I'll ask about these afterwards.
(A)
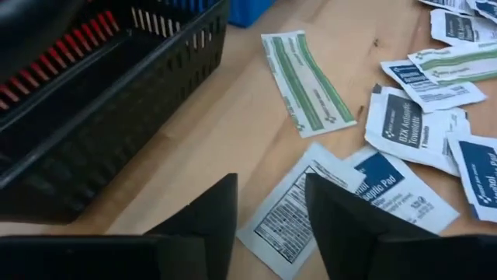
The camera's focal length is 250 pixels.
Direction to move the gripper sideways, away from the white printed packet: left.
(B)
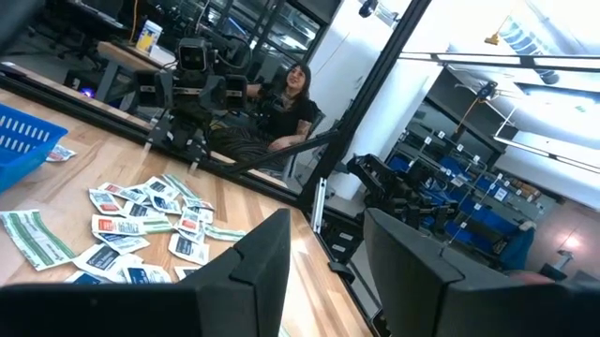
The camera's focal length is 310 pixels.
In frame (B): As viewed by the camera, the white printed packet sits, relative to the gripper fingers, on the left.
